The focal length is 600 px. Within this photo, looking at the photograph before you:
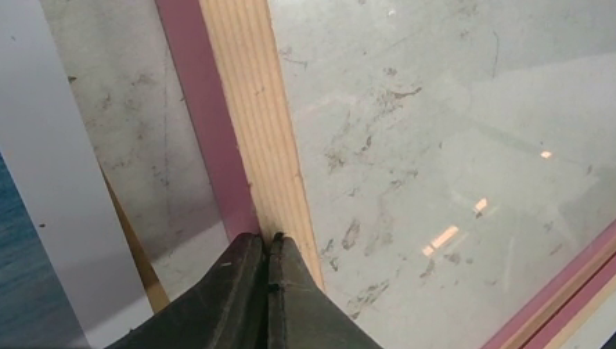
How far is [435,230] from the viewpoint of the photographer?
235 mm

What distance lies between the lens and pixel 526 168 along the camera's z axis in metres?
0.265

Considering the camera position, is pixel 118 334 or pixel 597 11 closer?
pixel 118 334

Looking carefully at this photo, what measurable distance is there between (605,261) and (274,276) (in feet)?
0.989

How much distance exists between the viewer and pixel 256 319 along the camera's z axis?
0.110 metres

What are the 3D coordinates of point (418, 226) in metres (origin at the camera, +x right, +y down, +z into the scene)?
(0.041, 0.019, 0.226)

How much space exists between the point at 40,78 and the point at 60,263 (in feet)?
0.136

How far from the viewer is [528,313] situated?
1.050 ft

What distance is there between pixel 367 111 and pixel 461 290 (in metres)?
0.120

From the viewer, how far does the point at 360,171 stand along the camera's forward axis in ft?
0.630

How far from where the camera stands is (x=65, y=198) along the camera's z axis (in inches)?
4.86

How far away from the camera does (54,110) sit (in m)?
0.115

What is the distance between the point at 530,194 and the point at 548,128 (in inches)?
1.26

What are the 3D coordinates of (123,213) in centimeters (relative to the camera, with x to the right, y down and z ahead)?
(-4.3, 0.9, 13.8)

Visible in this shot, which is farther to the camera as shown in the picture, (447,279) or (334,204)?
(447,279)

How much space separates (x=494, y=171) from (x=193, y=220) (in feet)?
0.466

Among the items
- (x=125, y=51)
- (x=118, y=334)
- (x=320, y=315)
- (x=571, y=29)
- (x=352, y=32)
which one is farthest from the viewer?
(x=571, y=29)

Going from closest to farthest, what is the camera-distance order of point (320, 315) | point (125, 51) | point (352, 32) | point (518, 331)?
point (320, 315), point (125, 51), point (352, 32), point (518, 331)

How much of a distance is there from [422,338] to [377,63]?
135 millimetres

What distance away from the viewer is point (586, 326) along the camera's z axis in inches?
15.76

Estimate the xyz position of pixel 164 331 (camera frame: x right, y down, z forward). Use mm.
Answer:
(-20, 22, 84)

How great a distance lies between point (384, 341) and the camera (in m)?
0.240

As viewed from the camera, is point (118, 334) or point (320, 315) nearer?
point (320, 315)
